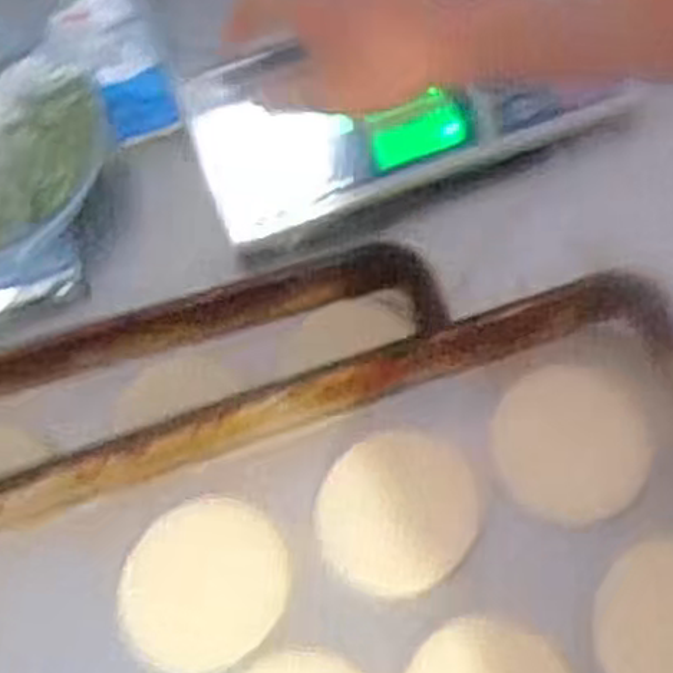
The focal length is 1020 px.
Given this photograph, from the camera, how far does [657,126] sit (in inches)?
28.82

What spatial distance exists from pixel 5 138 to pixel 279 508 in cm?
32.8

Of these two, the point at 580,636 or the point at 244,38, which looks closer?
the point at 580,636

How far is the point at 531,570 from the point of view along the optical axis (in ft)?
1.925

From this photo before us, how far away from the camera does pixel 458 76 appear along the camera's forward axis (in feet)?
1.859

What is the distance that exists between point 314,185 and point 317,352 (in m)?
0.122

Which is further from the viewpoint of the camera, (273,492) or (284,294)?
(284,294)

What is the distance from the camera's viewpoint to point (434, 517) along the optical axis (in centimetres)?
60.0

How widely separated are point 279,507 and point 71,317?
0.759 feet

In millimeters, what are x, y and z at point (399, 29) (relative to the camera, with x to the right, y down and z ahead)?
(35, -171, 556)

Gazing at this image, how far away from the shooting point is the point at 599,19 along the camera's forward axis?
1.751ft

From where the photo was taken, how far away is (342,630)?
592mm

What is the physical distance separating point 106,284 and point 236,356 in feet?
0.361

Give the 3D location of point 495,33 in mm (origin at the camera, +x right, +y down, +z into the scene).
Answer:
(88, -167, 549)

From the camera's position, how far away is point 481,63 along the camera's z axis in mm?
559

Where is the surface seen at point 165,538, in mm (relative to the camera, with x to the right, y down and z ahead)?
(-96, 114, 602)

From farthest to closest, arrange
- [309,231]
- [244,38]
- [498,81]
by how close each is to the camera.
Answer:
[309,231]
[244,38]
[498,81]

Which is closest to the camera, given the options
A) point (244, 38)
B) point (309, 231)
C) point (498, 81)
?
point (498, 81)

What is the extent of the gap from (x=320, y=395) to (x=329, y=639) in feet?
0.451

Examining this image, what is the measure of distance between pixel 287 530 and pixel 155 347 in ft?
0.634

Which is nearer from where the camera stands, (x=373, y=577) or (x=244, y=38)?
(x=373, y=577)

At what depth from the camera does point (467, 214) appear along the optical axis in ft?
2.468

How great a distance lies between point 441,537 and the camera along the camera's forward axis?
1.961 ft
